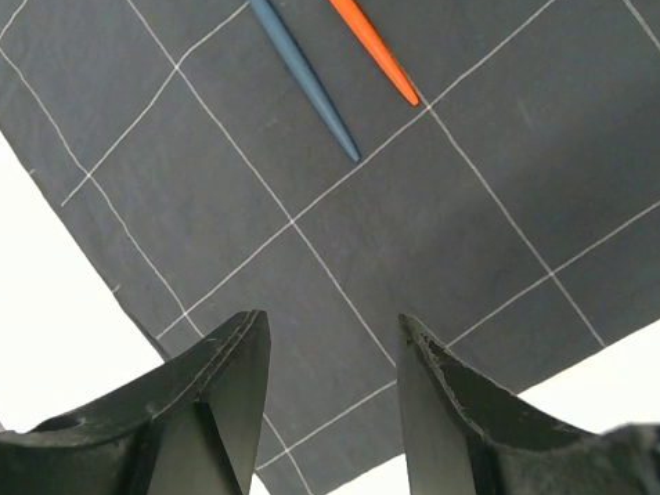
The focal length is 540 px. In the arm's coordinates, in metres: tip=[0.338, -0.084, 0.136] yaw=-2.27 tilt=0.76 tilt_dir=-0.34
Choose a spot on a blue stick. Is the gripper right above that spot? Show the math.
Blue stick: pixel (277, 32)
Spot straight below the gripper: (419, 251)
Error right in the picture ≈ -0.071 m
Error up in the picture ≈ 0.103 m
Picture right, in the arm's axes = (cos(yaw), sin(yaw)) = (cos(-2.27), sin(-2.27)) = (-0.644, -0.765)
Picture up, in the arm's axes = (-sin(yaw), cos(yaw)) = (0.765, -0.644)
Move = error right · picture right + error up · picture up = -0.071 · (-0.644, -0.765) + 0.103 · (0.765, -0.644) = (0.125, -0.012) m
New position = tip + move = (0.338, -0.084) + (0.125, -0.012) = (0.463, -0.096) m
Distance to move = √(0.125² + (-0.012)²) = 0.126 m
Lined up (within 0.02 m)? 0.126 ≥ 0.02, so no
